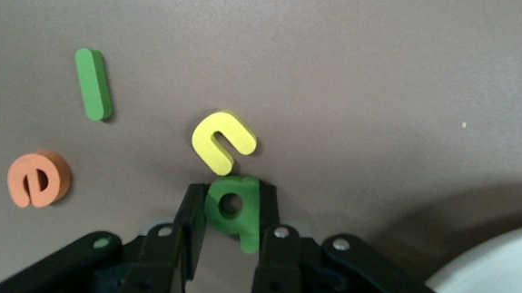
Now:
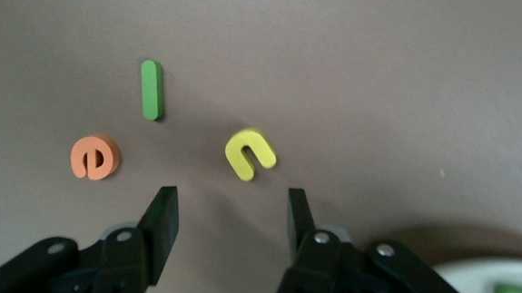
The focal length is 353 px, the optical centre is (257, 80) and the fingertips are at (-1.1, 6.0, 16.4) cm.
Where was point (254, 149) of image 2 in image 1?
[227, 135]
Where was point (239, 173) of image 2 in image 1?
[213, 167]
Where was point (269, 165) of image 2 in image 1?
[248, 151]
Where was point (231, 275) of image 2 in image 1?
out of view
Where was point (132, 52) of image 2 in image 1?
[61, 43]
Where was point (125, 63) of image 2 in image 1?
[55, 59]
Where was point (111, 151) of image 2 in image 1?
[56, 168]
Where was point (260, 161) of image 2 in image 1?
[236, 147]
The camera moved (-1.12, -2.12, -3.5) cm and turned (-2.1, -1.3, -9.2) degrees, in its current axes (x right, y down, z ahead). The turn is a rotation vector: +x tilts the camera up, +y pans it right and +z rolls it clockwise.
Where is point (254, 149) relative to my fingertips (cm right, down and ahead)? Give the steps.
In image 1: (227, 135)
Lens distortion: small
Corrected for the turn = (227, 135) rotated by (2.1, 1.3, 9.2) degrees = (228, 117)
Shift in y = 117 - 149 = -32 px
Pixels from centre = 117 - 80 = 37 px
Depth = (focal length * move down - pixels from centre * move ahead) / shift = (353 * (-2.12) - 37 * (-3.5)) / (-32) = (-748.36 - (-129.5)) / (-32) = -618.86 / (-32) = 19.3 cm
Right of the camera = (x - centre x) * depth / focal length = (254 - 257) * 19.3 / 353 = -0.2 cm
Down from the camera = (y - centre y) * depth / focal length = (149 - 80) * 19.3 / 353 = 3.8 cm
From the fingertips = (right, down, depth) - fingertips = (-0.2, 3.8, 19.3) - (-1.1, 6.0, 16.4) = (0.9, -2.2, 2.9) cm
Between the fingers? no
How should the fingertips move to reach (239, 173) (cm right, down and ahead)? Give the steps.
In image 1: (213, 167)
Lens distortion: small
Corrected for the turn = (213, 167) rotated by (2.1, 1.3, 9.2) degrees = (209, 146)
Shift in x = 209 - 239 = -30 px
Pixels from centre = 209 - 257 = -48 px
Depth = (focal length * move right - pixels from centre * move ahead) / shift = (353 * (-1.12) - (-48) * (-3.5)) / (-30) = (-395.36 - 168) / (-30) = -563.36 / (-30) = 18.8 cm
Right of the camera = (x - centre x) * depth / focal length = (239 - 257) * 18.8 / 353 = -1.0 cm
Down from the camera = (y - centre y) * depth / focal length = (173 - 80) * 18.8 / 353 = 5.0 cm
From the fingertips = (right, down, depth) - fingertips = (-1.0, 5.0, 18.8) - (-1.1, 6.0, 16.4) = (0.1, -1.0, 2.4) cm
Between the fingers? no
